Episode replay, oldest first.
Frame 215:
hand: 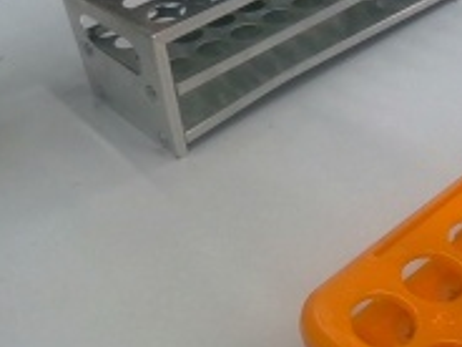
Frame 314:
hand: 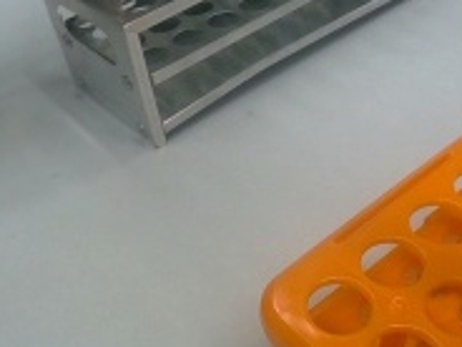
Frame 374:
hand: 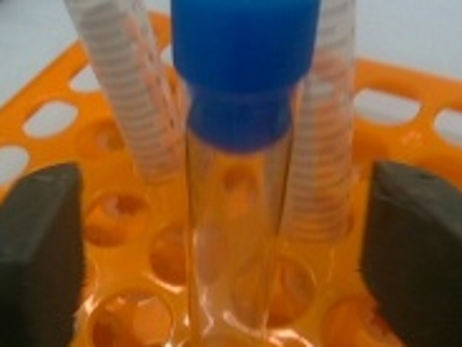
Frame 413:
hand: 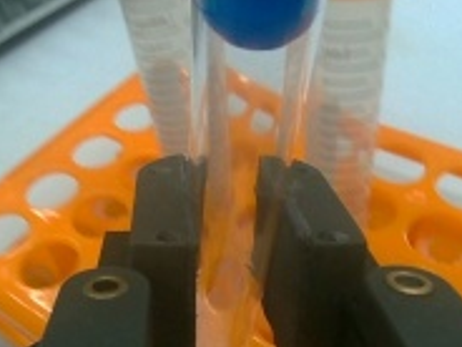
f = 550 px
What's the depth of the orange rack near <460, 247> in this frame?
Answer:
about 6.2 inches
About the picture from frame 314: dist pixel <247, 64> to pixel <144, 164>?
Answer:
about 3.3 inches
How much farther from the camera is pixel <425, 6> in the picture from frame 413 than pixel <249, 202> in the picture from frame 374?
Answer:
10.7 inches
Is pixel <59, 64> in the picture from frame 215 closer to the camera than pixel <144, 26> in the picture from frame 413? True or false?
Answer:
false
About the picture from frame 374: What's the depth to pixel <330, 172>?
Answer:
about 4.6 inches
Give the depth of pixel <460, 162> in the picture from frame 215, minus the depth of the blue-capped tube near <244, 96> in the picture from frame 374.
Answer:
8.4 inches
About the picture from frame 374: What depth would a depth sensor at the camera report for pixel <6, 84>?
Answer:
about 10.4 inches
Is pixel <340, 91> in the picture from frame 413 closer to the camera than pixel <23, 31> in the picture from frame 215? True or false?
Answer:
true
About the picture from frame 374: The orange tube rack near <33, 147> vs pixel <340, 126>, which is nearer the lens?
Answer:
pixel <340, 126>
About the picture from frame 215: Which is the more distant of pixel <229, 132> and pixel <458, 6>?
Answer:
pixel <458, 6>
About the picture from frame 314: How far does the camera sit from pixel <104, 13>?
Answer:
about 10.4 inches
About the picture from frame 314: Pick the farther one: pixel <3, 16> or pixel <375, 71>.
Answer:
pixel <3, 16>
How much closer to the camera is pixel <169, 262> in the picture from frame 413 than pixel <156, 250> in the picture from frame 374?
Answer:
2.2 inches
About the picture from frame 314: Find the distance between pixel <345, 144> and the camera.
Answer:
about 11.1 inches
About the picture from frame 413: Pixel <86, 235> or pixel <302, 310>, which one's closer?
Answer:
pixel <302, 310>
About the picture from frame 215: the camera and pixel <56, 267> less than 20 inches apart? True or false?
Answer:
true
